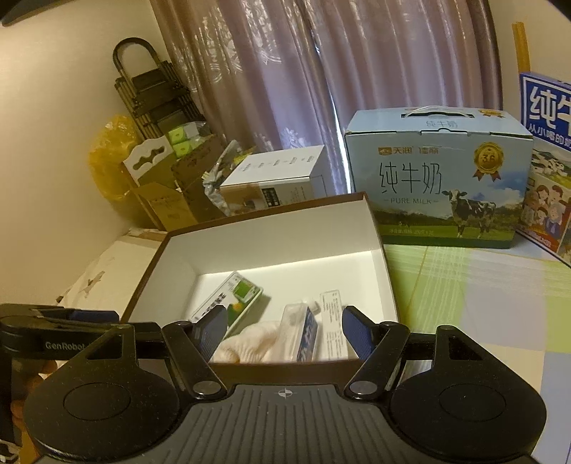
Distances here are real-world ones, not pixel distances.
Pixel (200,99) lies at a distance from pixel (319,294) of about 1.727 metres.
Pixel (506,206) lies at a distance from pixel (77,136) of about 1.821 metres.
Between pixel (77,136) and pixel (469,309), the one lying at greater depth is pixel (77,136).
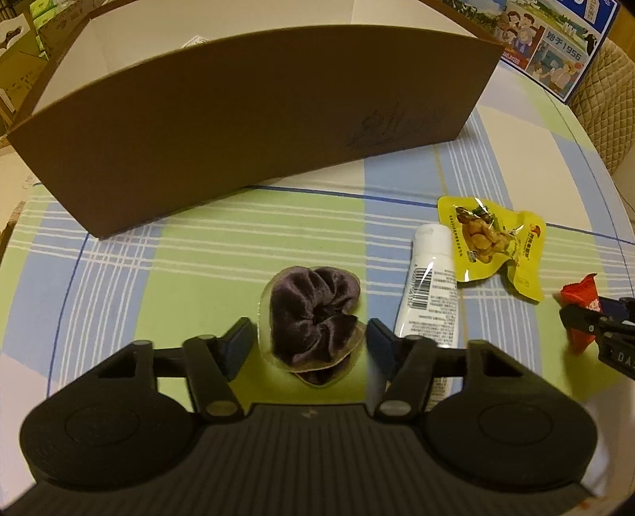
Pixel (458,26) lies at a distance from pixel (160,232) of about 0.309 metres.
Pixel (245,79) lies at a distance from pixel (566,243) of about 0.319 metres.
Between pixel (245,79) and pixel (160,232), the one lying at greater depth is pixel (160,232).
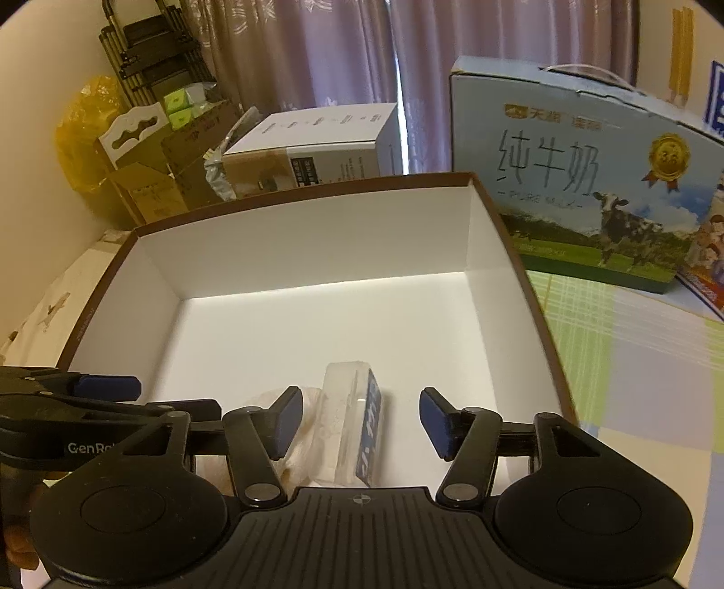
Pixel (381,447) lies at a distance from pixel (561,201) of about 0.264 metres.
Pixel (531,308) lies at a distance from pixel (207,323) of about 0.326 metres.
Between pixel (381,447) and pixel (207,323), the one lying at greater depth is pixel (207,323).
